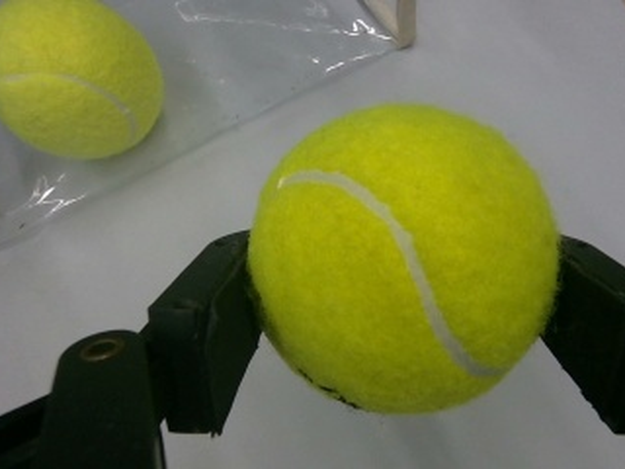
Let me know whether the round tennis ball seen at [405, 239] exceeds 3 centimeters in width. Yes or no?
yes

